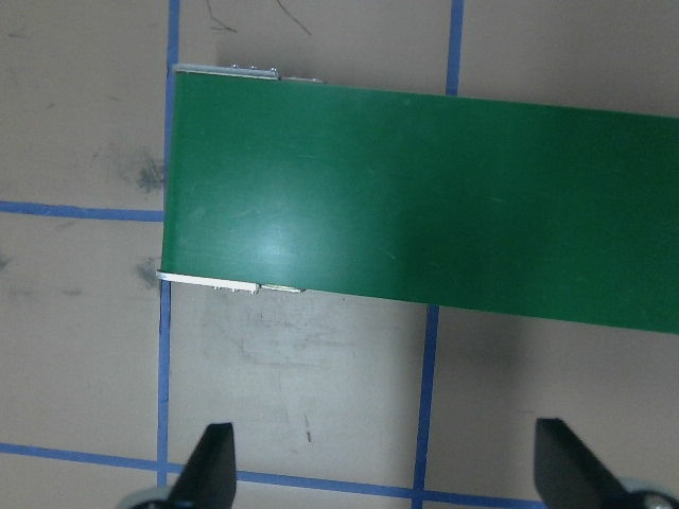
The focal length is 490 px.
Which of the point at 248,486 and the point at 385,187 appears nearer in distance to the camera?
the point at 385,187

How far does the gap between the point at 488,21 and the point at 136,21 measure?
1.000 feet

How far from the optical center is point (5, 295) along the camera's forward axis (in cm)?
46.4

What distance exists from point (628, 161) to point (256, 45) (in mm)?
310

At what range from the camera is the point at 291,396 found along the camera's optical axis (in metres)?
0.447

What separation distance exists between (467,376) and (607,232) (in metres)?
0.169

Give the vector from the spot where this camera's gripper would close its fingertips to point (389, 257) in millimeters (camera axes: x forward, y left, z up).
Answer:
(197, -21, 56)

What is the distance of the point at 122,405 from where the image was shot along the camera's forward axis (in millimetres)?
463

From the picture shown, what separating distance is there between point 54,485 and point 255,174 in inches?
14.79

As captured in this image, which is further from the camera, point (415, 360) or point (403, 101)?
point (415, 360)

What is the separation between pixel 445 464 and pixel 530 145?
0.936 ft

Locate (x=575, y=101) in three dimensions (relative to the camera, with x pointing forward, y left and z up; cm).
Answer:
(40.5, -19.1, 12.6)

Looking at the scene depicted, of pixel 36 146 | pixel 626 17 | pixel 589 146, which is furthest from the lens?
pixel 36 146

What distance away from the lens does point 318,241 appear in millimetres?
362

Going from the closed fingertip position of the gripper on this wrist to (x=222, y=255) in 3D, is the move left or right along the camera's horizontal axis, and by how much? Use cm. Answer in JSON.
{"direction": "left", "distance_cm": 10.3}

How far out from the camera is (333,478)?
45.0 centimetres

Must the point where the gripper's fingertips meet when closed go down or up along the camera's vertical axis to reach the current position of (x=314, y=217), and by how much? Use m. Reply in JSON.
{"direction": "up", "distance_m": 0.085}

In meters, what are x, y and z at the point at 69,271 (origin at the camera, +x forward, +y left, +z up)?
(0.457, 0.256, -0.017)

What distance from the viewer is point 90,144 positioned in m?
0.445

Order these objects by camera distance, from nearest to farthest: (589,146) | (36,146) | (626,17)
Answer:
(589,146) → (626,17) → (36,146)

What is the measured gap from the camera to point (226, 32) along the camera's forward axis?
42.7 cm

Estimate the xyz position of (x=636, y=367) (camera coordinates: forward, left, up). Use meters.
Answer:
(0.420, -0.251, -0.098)

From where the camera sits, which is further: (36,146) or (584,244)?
(36,146)

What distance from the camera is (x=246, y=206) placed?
0.365 metres

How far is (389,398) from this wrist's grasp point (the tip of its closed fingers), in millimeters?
289

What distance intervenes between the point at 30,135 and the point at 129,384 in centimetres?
24.8

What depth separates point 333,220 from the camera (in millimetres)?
360
